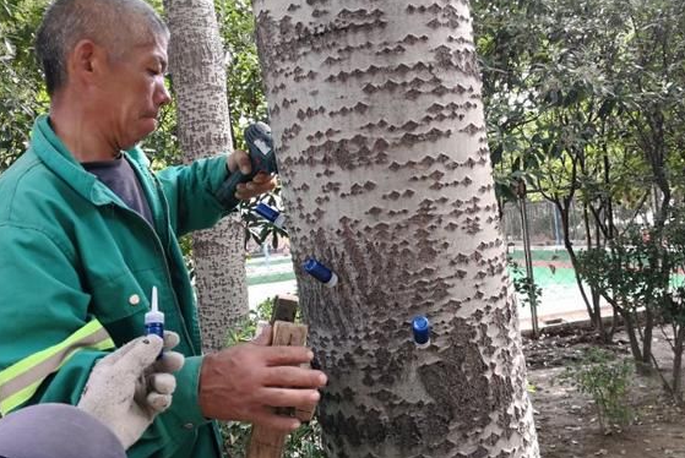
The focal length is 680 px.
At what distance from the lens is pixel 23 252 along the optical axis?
1.20 m

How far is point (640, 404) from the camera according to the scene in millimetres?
5769

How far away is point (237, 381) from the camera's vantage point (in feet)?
3.79

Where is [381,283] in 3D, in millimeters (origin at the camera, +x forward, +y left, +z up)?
(1253, -73, -101)

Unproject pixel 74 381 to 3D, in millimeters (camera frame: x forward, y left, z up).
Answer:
(1102, 434, -247)

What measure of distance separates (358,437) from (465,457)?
20 cm

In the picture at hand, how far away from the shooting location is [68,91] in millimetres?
1544

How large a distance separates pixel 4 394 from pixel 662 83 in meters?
5.84

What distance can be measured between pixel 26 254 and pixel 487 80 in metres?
4.65

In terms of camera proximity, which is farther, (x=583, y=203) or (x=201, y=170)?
(x=583, y=203)

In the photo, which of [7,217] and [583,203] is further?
[583,203]

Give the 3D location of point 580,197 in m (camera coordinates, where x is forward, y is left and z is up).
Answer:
(7.84, -2.77, 0.36)

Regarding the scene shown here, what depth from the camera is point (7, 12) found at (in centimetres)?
473

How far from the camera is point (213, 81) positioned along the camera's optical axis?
3.97 m

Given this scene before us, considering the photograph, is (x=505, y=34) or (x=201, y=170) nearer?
(x=201, y=170)

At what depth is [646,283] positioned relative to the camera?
18.0 ft

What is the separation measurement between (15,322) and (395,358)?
664 mm

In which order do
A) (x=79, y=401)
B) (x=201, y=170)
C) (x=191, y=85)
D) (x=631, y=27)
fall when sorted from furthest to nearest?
(x=631, y=27) > (x=191, y=85) > (x=201, y=170) > (x=79, y=401)

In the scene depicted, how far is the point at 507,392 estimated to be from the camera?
1.30 meters

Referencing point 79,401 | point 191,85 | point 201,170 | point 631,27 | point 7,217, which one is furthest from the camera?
point 631,27

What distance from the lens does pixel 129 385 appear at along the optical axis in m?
1.06

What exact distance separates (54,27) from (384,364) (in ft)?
3.52

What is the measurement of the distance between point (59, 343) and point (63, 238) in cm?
23
